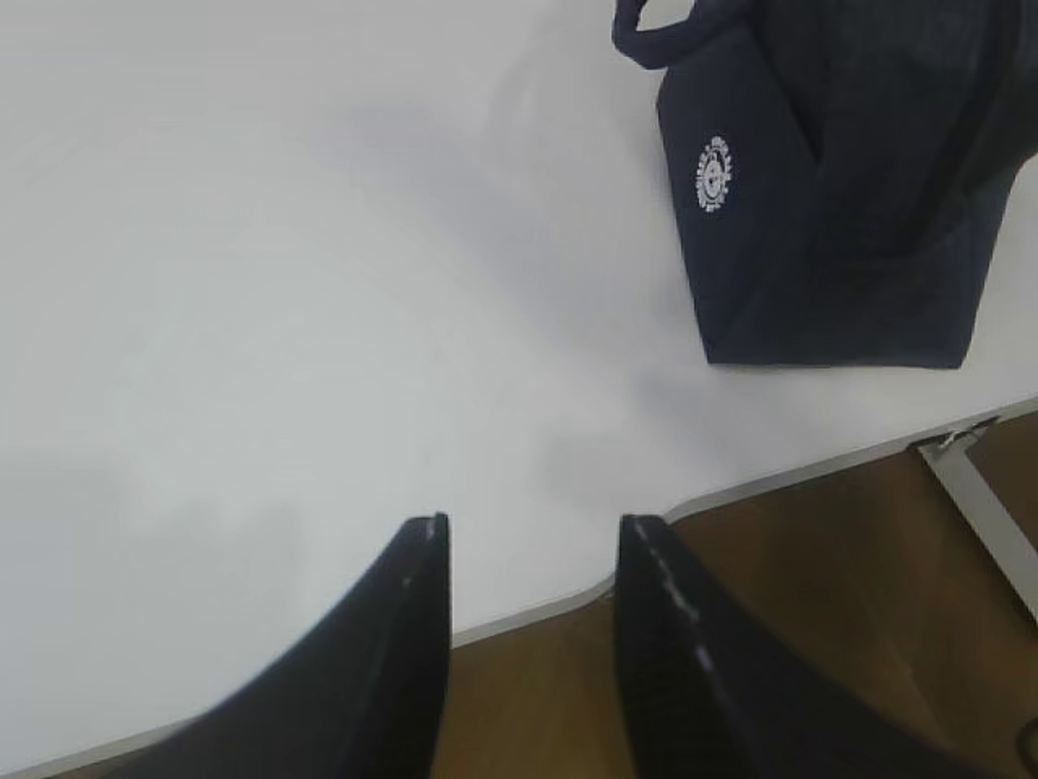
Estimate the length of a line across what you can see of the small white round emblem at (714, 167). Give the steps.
True size ~ 3.3 cm
Endpoints: (705, 211), (721, 138)
Apparent size = sqrt((721 - 705)**2 + (211 - 138)**2) = 75 px
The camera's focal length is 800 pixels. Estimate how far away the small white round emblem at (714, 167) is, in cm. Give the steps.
Depth = focal length * true size / apparent size = 800 * 3.3 / 75 = 35.2 cm
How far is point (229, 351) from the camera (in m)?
0.39
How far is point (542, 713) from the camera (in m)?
0.95
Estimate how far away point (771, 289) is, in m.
0.33
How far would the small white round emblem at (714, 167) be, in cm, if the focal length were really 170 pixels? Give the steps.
Depth = focal length * true size / apparent size = 170 * 3.3 / 75 = 7.5 cm
